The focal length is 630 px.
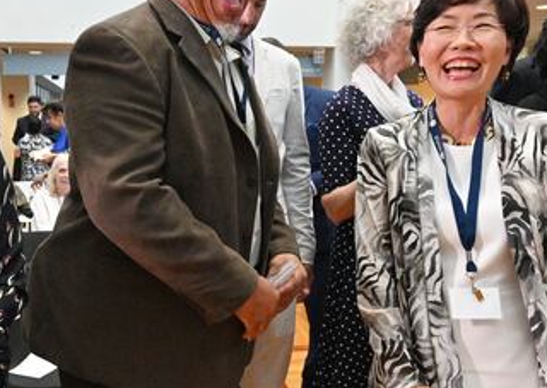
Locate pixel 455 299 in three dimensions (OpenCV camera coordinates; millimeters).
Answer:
(381, 220, 1343)

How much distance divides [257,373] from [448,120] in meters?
1.04

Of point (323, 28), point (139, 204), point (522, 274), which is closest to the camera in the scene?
point (139, 204)

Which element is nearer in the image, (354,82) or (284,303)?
(284,303)

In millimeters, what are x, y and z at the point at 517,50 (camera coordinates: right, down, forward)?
(577, -341, 1482)

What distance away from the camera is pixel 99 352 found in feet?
4.07

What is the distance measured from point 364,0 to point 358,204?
0.89 metres

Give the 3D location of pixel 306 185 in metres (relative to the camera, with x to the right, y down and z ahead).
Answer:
(0.11, -0.03, 2.08)

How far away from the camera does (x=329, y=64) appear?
11.2 meters

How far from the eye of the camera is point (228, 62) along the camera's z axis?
1.41m

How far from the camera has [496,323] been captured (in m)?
1.34

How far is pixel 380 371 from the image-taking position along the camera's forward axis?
1.37 metres

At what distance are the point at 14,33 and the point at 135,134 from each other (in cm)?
1031

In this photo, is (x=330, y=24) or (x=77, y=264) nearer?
(x=77, y=264)

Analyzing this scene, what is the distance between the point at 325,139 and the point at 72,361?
1012 mm

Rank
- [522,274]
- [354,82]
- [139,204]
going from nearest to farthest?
[139,204], [522,274], [354,82]

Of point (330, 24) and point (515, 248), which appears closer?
point (515, 248)

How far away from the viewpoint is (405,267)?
136cm

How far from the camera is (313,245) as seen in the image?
215 centimetres

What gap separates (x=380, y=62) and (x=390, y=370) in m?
1.06

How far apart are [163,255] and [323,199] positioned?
2.86 feet

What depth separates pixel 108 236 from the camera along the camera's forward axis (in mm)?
1154

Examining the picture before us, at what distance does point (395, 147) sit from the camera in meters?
1.39
